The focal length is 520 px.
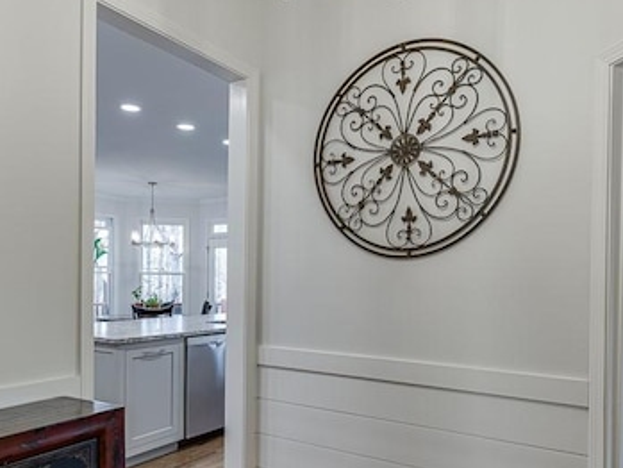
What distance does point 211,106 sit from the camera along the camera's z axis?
4512 millimetres

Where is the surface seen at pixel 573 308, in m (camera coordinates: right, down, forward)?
(0.91, 0.26, 1.83)

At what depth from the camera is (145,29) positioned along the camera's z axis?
211 cm

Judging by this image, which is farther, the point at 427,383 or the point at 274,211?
the point at 274,211

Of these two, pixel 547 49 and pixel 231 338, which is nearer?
pixel 547 49

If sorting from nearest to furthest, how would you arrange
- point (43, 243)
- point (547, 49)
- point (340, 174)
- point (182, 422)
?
1. point (43, 243)
2. point (547, 49)
3. point (340, 174)
4. point (182, 422)

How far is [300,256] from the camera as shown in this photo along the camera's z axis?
249 centimetres

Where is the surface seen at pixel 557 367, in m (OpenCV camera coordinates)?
(0.87, 0.47, 1.84)

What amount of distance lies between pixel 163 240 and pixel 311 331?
23.2ft

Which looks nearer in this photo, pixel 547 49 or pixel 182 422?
pixel 547 49

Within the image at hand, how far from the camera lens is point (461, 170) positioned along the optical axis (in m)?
2.10

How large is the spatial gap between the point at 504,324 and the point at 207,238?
7859 mm

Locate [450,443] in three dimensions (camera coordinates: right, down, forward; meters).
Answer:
(0.55, 0.84, 2.03)

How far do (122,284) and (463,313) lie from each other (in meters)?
7.53

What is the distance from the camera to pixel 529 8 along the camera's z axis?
6.60 ft

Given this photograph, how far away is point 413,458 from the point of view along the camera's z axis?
2.11 meters

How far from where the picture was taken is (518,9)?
2.04m

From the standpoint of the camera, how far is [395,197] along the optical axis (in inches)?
88.4

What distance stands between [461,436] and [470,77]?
4.60 feet

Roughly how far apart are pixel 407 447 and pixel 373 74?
5.27 ft

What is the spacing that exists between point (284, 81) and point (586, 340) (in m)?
1.75

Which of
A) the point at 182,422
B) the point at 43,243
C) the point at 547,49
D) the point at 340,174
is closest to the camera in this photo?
the point at 43,243

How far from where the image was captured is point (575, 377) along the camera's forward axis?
5.89 ft
